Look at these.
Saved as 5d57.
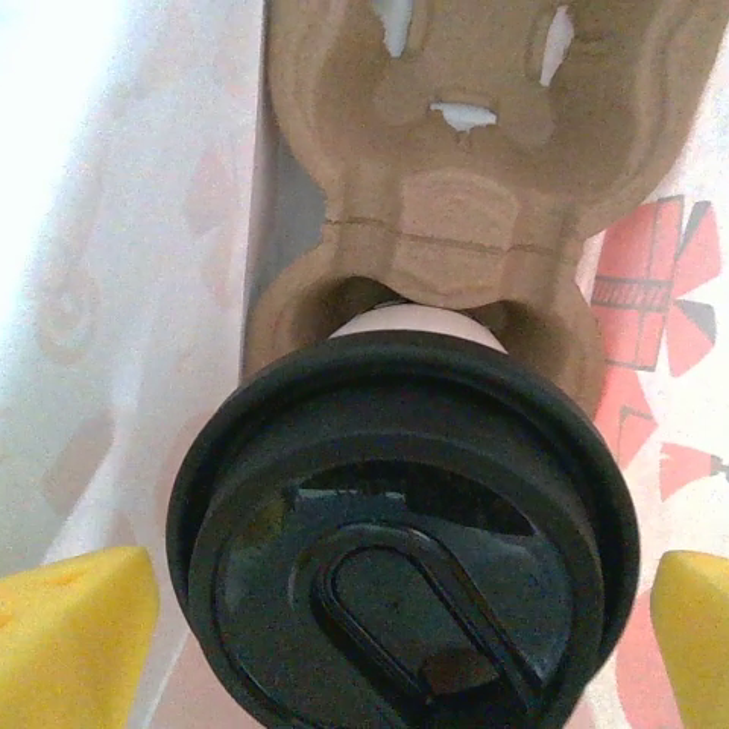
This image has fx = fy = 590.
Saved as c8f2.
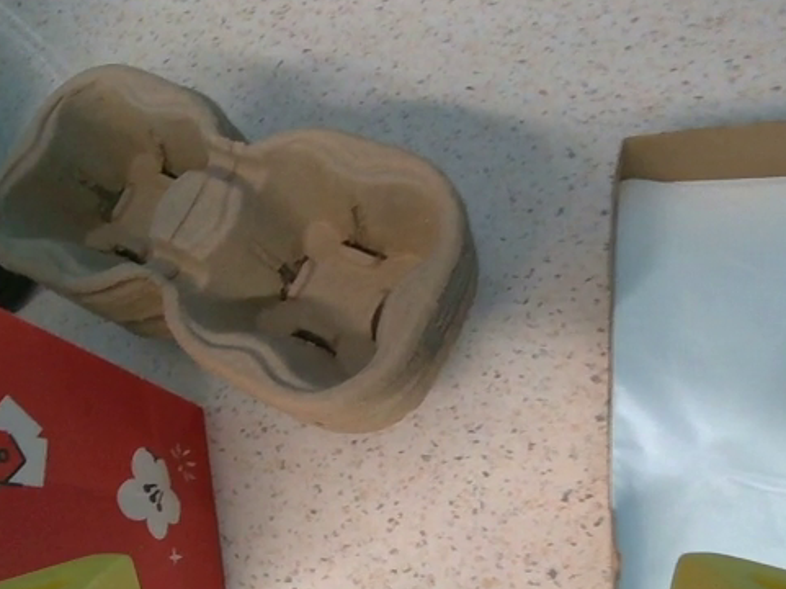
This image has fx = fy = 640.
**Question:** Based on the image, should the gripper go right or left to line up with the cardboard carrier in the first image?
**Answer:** Right.

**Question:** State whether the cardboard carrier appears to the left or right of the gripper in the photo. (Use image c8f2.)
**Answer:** Left.

